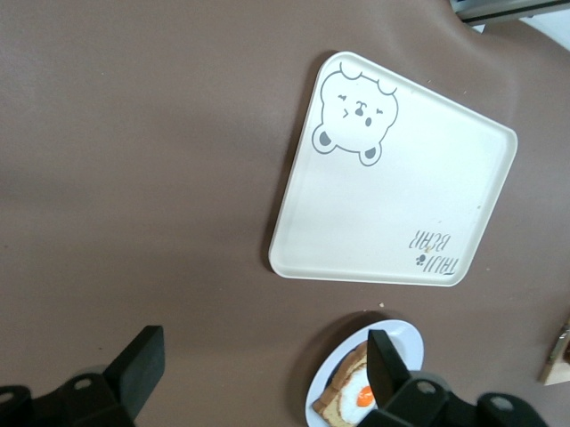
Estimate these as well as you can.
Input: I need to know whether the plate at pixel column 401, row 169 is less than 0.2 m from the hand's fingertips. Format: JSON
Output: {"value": false}
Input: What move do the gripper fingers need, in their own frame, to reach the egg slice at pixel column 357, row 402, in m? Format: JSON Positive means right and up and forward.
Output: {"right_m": 0.11, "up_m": -0.24, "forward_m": 0.32}
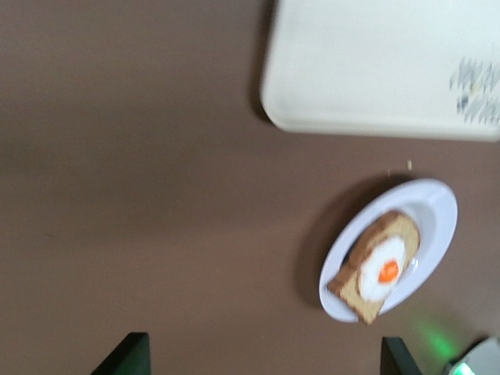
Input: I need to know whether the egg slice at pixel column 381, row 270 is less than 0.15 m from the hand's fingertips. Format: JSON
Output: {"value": false}
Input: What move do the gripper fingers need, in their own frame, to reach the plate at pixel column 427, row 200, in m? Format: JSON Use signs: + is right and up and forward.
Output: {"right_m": 0.18, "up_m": 0.04, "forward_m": 0.33}
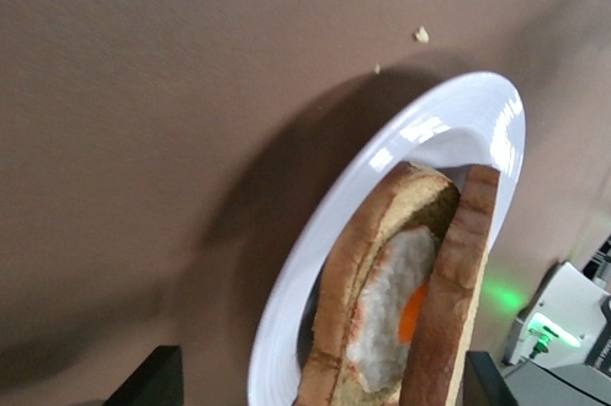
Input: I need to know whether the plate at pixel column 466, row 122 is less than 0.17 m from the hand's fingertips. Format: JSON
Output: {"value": true}
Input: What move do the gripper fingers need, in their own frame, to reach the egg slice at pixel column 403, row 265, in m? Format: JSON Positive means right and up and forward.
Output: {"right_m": 0.03, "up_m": 0.02, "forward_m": 0.06}
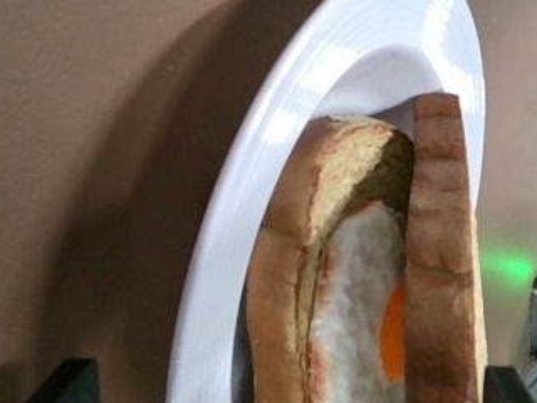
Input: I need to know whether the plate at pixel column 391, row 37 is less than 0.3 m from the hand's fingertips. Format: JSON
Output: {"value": true}
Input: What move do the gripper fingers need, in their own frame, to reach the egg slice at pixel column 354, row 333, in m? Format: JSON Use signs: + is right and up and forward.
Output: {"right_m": 0.02, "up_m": 0.00, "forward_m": 0.04}
